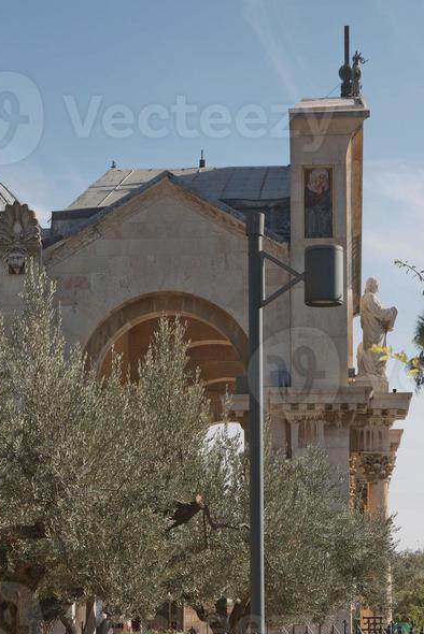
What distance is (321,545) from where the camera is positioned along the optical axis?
25.2 metres

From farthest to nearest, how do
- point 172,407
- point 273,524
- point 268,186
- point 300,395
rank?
point 268,186 > point 300,395 > point 273,524 > point 172,407

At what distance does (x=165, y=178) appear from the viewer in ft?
118

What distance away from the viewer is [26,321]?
54.5 feet

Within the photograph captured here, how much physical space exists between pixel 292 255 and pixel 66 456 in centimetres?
2196

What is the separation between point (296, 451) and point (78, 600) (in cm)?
1585

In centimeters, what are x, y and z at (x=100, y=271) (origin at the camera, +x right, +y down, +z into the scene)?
(-322, -132, 3576)

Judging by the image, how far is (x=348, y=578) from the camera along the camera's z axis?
31.0 meters

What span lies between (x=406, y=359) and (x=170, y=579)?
532 inches

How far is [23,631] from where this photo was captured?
15679mm

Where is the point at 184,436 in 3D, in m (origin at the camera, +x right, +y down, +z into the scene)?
(-0.41, 1.80, 18.41)

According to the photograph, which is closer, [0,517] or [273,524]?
[0,517]

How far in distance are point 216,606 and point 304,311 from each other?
41.7ft

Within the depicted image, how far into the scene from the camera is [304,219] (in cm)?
3579

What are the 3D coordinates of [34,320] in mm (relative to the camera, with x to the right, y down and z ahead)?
(-2368, 51, 16501)

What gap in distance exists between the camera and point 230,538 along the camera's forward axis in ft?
68.9

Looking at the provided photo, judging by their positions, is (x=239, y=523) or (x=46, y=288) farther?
(x=46, y=288)

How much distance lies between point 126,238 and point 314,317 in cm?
590

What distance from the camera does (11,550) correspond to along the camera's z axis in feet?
50.8

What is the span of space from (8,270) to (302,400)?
30.1 feet

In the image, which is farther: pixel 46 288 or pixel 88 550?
pixel 46 288

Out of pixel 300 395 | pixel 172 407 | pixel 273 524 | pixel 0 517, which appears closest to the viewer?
pixel 0 517

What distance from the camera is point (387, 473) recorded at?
38.2 m
